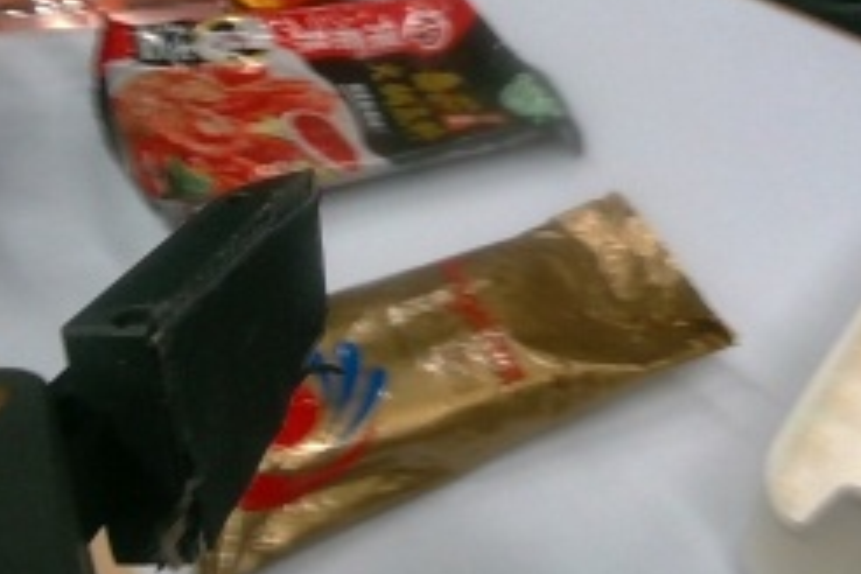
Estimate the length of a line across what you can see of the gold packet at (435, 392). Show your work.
Real span ≈ 7.6 cm
Opposite edges: (382, 280), (471, 466)
Span in pixels = √((471 - 382)² + (466 - 280)²) = 206 px
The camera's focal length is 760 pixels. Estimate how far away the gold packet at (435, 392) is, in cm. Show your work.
Depth = focal length × real span / span in pixels = 760 × 7.6 / 206 = 28.0 cm
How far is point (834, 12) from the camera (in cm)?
201.7
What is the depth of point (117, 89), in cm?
34.7
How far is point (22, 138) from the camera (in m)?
0.361
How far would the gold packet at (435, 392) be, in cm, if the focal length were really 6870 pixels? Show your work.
Depth = focal length × real span / span in pixels = 6870 × 7.6 / 206 = 253.5 cm
